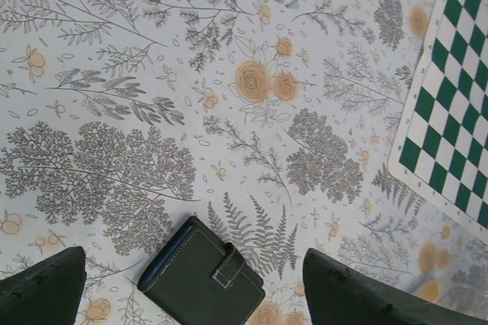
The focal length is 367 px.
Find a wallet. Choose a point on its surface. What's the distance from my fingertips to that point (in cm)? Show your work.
Where the fingertips would meet: at (190, 253), depth ≈ 14.9 cm
Wallet: at (203, 283), depth ≈ 31.2 cm
Forward = object depth - fingertip depth = 31.2 - 14.9 = 16.3 cm
Right of the fingertips ≈ 0.9 cm
Down from the fingertips ≈ 4.6 cm
Distance = √(forward² + right² + down²) = √(16.3² + 0.9² + 4.6²) = 17.0 cm
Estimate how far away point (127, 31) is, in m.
0.29
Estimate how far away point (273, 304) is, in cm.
37.7
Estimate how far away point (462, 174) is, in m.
0.54
